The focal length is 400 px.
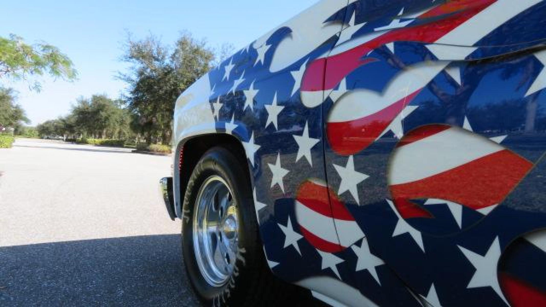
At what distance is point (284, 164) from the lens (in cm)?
165

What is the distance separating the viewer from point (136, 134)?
185ft

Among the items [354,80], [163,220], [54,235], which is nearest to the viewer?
[354,80]

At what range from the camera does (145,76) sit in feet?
103

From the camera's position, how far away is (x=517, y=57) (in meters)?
0.93

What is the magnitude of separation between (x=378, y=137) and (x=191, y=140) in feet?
6.21

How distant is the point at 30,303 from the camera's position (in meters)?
2.47

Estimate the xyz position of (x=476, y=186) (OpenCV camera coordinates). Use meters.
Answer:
(0.50, 0.08, 0.98)

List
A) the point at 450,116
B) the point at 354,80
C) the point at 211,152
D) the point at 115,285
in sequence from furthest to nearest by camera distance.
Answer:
1. the point at 115,285
2. the point at 211,152
3. the point at 354,80
4. the point at 450,116

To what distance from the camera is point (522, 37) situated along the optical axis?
0.92 metres

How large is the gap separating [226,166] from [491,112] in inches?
54.9

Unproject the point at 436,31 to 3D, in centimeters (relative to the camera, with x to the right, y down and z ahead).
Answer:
(47, -35, 113)

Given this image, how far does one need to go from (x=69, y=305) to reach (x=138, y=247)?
1.39m

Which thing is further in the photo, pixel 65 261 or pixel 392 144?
pixel 65 261

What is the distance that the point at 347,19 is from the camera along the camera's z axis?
151 cm

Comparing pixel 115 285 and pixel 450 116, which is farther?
pixel 115 285

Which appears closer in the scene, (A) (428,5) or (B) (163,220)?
(A) (428,5)

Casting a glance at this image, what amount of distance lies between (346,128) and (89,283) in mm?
2360

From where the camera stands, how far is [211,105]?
2350mm

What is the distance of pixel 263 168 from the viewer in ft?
5.86

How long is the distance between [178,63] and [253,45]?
102ft

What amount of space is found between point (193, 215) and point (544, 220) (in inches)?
84.5

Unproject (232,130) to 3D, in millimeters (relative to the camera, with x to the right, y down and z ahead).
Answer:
(-206, -117, 2025)
